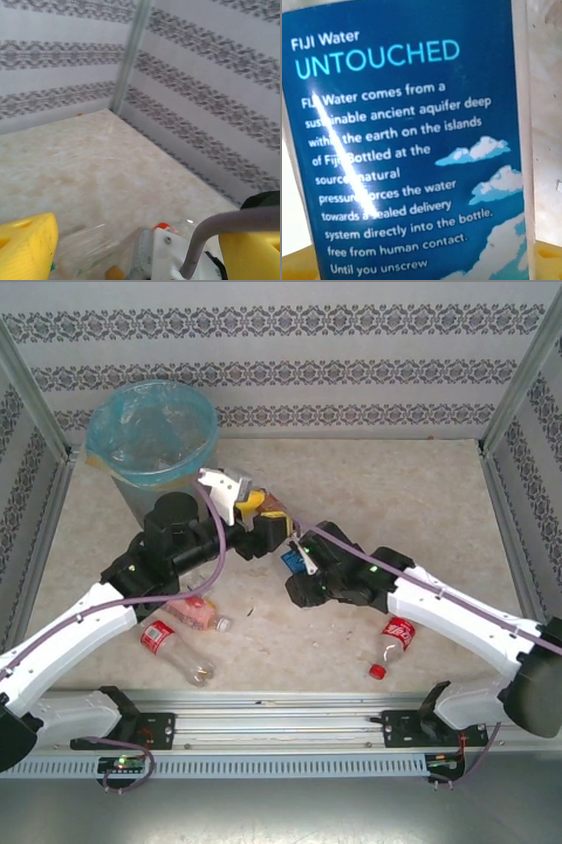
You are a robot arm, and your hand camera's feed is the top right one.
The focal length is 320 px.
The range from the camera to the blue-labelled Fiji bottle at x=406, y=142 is 0.05 m.
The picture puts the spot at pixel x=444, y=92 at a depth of 0.05 m.
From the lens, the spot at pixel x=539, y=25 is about 0.24 m away.
